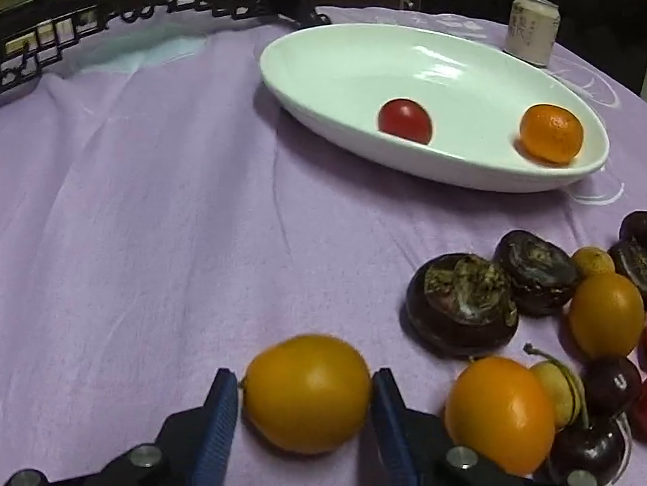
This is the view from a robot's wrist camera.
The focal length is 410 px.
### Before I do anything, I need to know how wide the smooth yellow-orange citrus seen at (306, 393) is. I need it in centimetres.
approx. 3.6 centimetres

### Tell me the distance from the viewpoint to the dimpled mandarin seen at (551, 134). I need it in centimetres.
approx. 21.6 centimetres

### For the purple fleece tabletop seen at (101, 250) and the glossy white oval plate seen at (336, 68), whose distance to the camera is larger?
the glossy white oval plate

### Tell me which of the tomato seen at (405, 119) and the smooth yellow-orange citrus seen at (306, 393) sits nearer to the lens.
the smooth yellow-orange citrus

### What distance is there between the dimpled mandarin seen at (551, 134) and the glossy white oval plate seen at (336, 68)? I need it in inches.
approx. 7.0 inches

